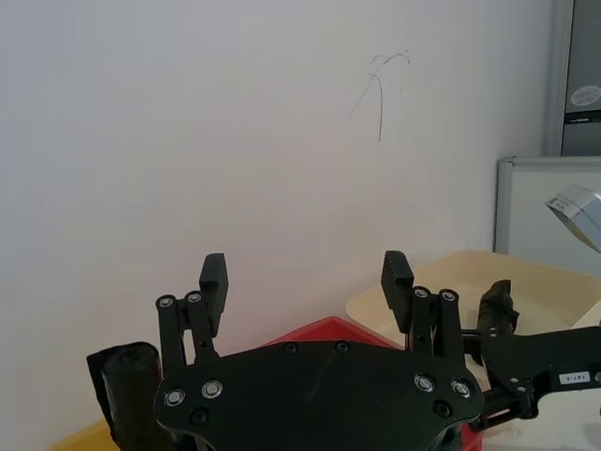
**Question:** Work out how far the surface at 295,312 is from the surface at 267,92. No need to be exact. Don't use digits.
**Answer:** three hundred thirty-six millimetres

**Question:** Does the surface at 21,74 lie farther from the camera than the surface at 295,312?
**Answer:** no

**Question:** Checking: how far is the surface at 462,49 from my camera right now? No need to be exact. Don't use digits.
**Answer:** seven hundred sixty-eight millimetres

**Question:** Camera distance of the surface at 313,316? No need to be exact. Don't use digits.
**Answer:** six hundred twenty-one millimetres

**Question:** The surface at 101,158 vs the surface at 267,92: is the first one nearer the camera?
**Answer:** yes

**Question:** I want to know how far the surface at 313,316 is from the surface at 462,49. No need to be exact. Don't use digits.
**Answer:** six hundred twenty-nine millimetres

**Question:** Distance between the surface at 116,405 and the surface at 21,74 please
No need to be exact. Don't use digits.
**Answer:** three hundred twenty-one millimetres

